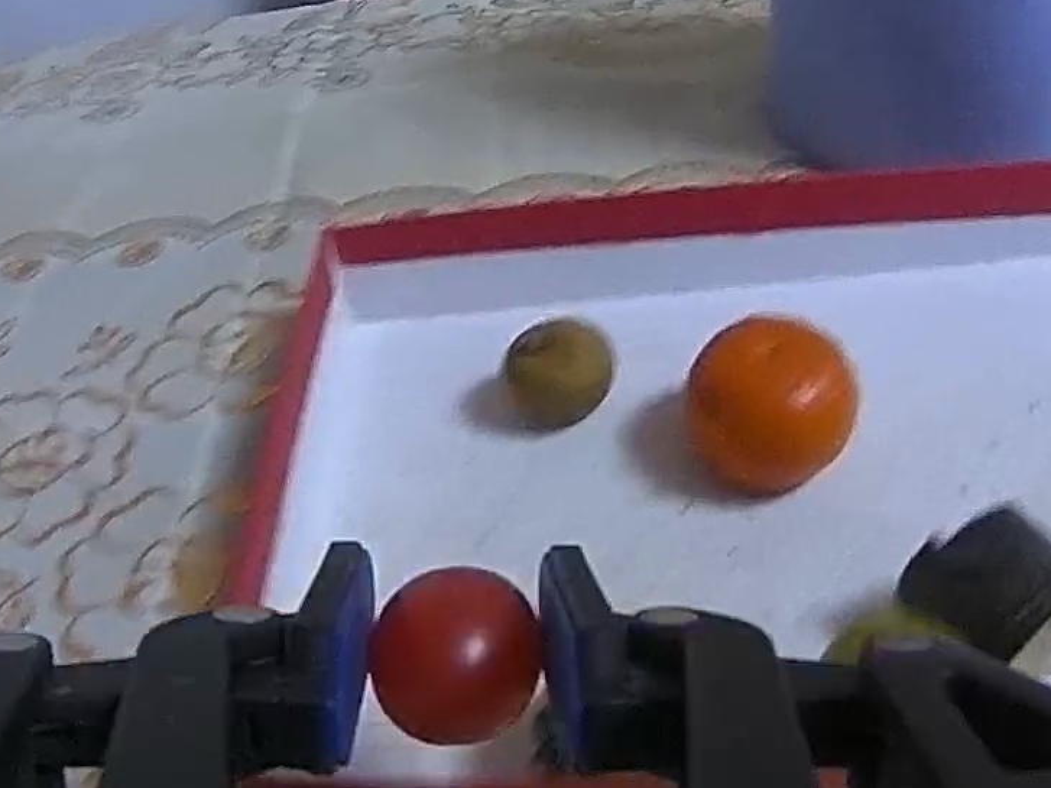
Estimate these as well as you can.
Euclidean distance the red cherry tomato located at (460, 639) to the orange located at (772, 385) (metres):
0.148
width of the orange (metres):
0.044
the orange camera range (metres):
0.249
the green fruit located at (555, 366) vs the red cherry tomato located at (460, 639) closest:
red cherry tomato
